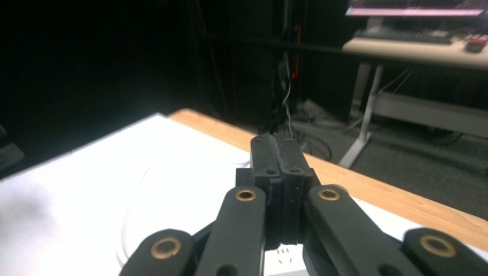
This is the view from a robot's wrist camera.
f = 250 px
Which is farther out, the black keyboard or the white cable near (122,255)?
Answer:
the black keyboard
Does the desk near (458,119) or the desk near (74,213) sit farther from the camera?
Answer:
the desk near (458,119)
